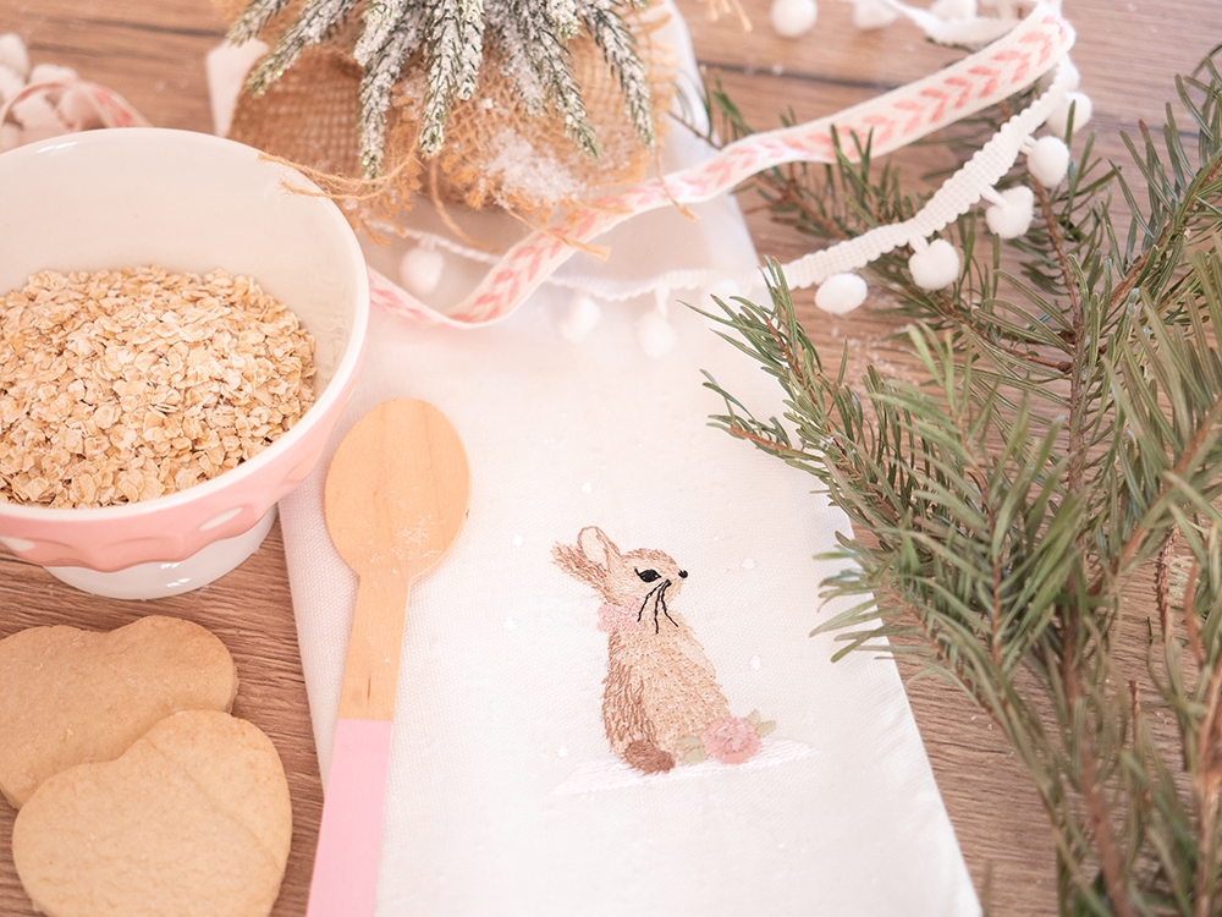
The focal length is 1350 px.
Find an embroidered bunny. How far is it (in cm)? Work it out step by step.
Position in the image: (655, 663)
Endpoints: (589, 526), (702, 758)
Size in the image = √((702 - 589)² + (758 - 526)²) = 258 px
Real size ≈ 8.3 cm
Distance = focal length × real size / size in the image = 1350 × 8.3 / 258 = 43.4 cm
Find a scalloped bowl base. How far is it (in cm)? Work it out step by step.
Position in the image: (169, 572)
Endpoints: (56, 577), (267, 536)
Size in the image = √((267 - 56)² + (577 - 536)²) = 215 px
Real size ≈ 7.0 cm
Distance = focal length × real size / size in the image = 1350 × 7.0 / 215 = 44.0 cm
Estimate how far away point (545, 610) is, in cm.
43.9
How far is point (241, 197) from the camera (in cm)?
45.1
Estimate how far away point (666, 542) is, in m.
0.454
